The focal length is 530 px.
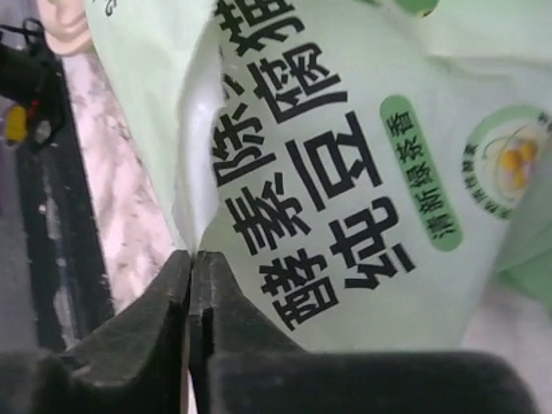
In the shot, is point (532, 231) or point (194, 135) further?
point (532, 231)

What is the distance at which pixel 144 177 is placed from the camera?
484 millimetres

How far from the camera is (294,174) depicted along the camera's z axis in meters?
0.168

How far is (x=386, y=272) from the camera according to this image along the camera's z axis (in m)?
0.175

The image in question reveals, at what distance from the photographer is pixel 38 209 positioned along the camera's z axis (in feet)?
1.944

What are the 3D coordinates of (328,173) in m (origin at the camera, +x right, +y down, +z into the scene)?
(0.016, -0.011, 0.169)

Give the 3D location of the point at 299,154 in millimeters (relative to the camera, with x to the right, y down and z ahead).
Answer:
(7, -17, 168)

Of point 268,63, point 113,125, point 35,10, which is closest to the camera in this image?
point 268,63

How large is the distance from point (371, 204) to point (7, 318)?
55.0 centimetres

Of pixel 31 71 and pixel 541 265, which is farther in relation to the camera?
pixel 31 71

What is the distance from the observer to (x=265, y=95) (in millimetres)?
166

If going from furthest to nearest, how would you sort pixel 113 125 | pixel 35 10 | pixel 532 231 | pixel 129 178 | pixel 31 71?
pixel 35 10, pixel 31 71, pixel 113 125, pixel 129 178, pixel 532 231

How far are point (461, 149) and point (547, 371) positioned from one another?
0.480 ft

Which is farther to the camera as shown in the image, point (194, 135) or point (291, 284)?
point (291, 284)

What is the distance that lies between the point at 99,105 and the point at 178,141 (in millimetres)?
461

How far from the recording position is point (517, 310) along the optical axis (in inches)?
10.85

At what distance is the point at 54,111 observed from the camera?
61.6 centimetres

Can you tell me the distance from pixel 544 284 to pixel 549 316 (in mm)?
15

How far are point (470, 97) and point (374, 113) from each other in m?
0.033

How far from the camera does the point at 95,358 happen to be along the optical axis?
7.3 cm

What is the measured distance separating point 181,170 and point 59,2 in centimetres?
40.5

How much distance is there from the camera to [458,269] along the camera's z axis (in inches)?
7.06

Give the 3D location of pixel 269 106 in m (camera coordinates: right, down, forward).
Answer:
(-0.002, -0.032, 0.166)
